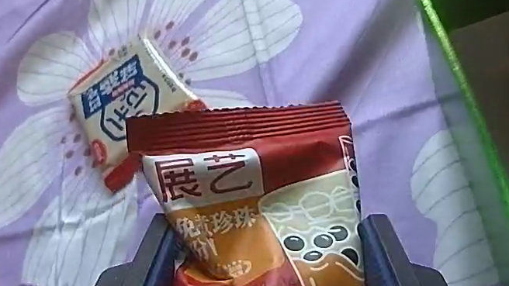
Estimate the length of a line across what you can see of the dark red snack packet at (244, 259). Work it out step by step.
Actual size ≈ 4.3 cm
Edges: (177, 268), (360, 246)
Apparent size = sqrt((360 - 177)^2 + (268 - 246)^2) = 184 px
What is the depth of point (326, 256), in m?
0.105
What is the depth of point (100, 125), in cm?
27.1
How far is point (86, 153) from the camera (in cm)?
28.1
